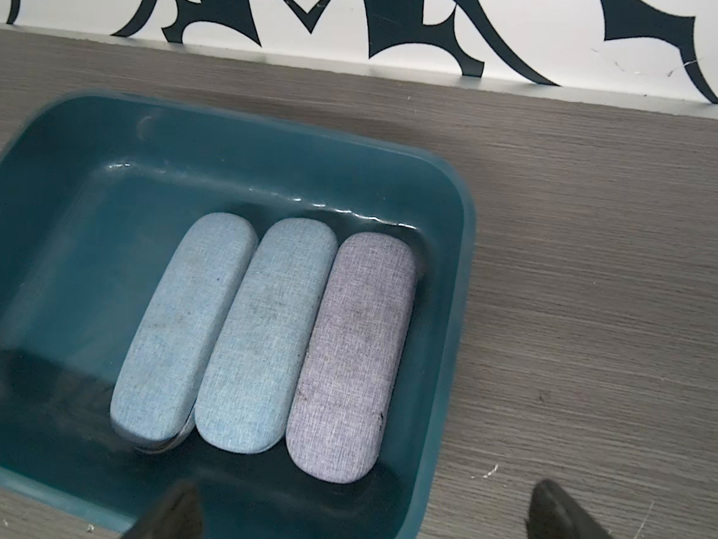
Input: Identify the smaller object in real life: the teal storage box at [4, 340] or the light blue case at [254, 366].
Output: light blue case
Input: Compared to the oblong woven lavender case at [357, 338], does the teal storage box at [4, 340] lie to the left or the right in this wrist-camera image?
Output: left
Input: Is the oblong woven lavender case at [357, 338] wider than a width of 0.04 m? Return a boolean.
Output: true
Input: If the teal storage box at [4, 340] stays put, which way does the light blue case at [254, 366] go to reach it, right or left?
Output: left
